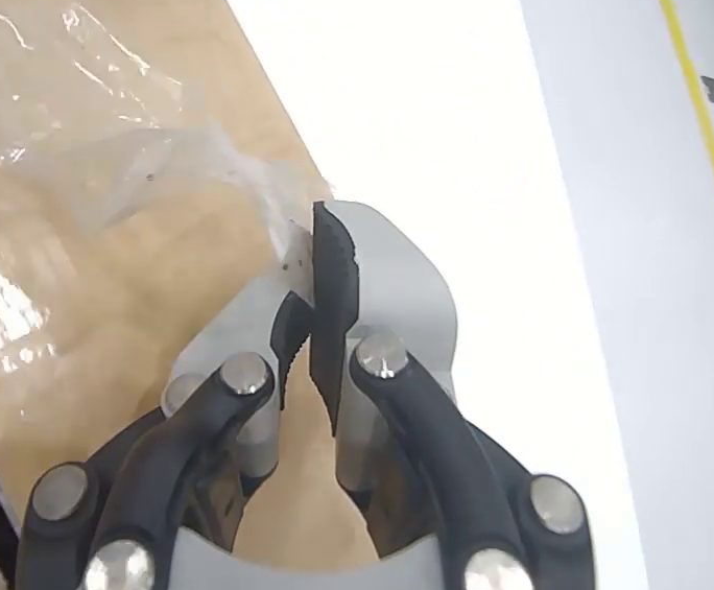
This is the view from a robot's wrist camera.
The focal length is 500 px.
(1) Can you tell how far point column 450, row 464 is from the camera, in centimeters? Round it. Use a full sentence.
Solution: From the viewpoint of this photo, point column 450, row 464 is 7 cm away.
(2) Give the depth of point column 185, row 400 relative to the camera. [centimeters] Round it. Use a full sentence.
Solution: The camera sees point column 185, row 400 at a depth of 8 cm.
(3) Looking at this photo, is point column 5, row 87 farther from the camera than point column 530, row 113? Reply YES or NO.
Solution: NO
